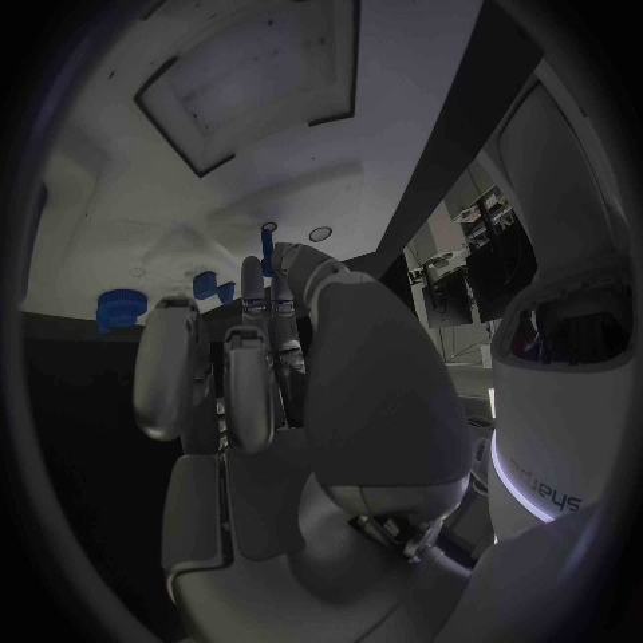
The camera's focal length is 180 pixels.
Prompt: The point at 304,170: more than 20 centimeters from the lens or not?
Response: no

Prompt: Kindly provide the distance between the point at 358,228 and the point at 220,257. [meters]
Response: 0.144 meters

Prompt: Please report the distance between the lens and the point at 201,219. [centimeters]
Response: 10.4 centimeters

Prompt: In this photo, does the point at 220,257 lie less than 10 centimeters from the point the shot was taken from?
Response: no

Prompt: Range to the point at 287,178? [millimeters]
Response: 96 millimeters

